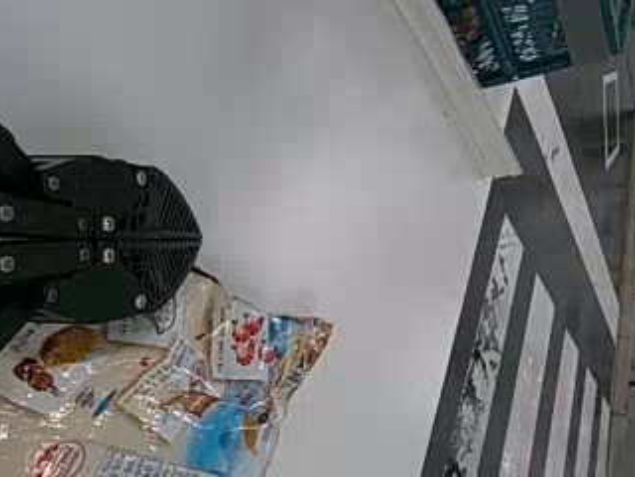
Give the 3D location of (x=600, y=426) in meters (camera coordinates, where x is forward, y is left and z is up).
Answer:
(4.638, -3.118, -2.070)

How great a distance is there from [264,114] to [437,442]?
2.060 meters

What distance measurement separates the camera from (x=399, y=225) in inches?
15.74

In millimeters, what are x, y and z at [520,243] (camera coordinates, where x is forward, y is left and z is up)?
(2822, -1353, -33)

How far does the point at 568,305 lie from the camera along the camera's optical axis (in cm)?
367.3

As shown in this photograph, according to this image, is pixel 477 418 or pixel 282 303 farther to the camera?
pixel 477 418

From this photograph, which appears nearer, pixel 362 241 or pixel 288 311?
pixel 288 311

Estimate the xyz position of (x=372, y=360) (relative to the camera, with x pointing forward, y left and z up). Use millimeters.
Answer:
(366, -47, -104)

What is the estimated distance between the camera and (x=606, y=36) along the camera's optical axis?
0.373 m

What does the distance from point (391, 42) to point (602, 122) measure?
18.601 ft

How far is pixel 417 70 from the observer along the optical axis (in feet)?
1.393

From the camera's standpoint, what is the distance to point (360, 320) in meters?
0.354

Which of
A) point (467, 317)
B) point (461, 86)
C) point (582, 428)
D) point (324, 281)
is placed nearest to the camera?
point (324, 281)

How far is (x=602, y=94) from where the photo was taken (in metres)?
4.912

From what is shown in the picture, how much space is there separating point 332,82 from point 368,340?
8.32 inches

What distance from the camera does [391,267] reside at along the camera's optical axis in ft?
1.278

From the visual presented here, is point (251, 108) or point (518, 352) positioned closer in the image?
point (251, 108)

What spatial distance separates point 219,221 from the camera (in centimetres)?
25.9

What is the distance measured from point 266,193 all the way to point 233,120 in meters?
0.051

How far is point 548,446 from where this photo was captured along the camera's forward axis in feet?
10.646

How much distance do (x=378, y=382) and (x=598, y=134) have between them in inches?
215.09

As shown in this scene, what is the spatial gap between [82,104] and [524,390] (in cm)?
323.6

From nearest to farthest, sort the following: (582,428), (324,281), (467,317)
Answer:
(324,281)
(467,317)
(582,428)
